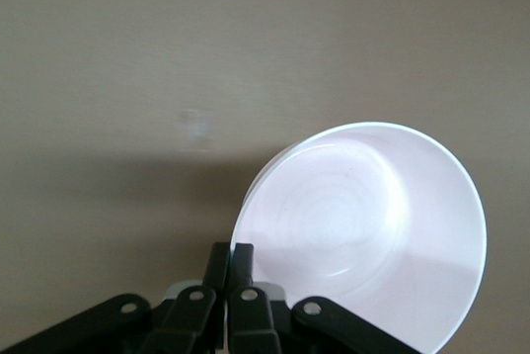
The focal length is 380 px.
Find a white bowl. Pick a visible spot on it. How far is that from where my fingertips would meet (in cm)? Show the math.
Where the fingertips would meet: pixel (231, 265), depth ≈ 16.4 cm
White bowl: pixel (363, 218), depth ≈ 21.1 cm
Ahead = object depth - fingertip depth = 21.1 - 16.4 = 4.7 cm
Right of the fingertips ≈ 7.0 cm
Down from the fingertips ≈ -0.9 cm
Straight-line distance = √(ahead² + right² + down²) = √(4.7² + 7.0² + (-0.9)²) = 8.5 cm
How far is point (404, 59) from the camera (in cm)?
29.1
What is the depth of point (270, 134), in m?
0.282
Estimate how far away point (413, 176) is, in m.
0.193
